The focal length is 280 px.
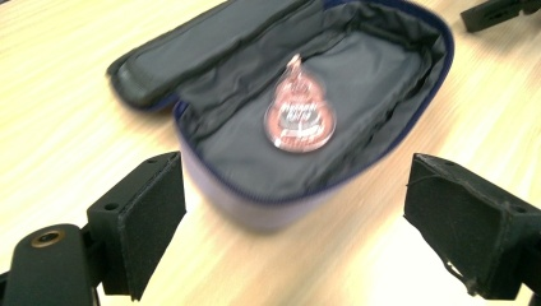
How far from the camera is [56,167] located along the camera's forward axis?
0.210 m

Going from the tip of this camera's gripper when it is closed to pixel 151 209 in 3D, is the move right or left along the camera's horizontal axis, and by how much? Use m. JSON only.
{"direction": "left", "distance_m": 0.042}

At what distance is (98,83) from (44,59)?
7.5 centimetres

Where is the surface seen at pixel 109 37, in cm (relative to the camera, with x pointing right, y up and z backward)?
(-16.9, 12.1, -28.8)

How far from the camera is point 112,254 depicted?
0.213 ft

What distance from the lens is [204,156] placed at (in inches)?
8.10

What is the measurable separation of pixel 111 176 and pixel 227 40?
0.460 ft

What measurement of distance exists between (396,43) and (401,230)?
177 millimetres

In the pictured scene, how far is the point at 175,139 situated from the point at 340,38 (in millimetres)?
184

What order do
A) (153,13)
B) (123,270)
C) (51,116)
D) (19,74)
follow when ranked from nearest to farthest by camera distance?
(123,270), (51,116), (19,74), (153,13)

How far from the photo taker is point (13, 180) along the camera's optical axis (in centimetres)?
20.5

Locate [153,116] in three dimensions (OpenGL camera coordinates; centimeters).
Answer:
(-9.8, 3.1, -23.2)

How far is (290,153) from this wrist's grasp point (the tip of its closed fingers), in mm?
91

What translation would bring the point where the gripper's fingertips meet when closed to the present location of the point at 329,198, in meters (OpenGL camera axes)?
(0.032, -0.024, -0.079)

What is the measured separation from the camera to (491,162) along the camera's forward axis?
0.662 feet

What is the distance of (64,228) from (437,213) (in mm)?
99

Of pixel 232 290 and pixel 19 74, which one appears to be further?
pixel 19 74

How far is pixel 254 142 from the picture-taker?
212 millimetres

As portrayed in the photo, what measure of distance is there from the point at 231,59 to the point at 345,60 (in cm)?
10.5

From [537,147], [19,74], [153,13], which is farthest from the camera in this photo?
[153,13]

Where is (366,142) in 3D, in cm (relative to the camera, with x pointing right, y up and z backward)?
(6.9, 0.8, -20.0)

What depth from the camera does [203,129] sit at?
0.216 m

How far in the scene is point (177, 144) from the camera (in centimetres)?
21.8

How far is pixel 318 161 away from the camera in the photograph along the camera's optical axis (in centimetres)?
19.9

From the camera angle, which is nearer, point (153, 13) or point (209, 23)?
point (209, 23)

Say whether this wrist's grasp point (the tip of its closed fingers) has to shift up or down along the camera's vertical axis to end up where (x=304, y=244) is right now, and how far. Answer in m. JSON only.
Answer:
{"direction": "down", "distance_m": 0.051}

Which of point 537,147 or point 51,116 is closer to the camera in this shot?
point 537,147
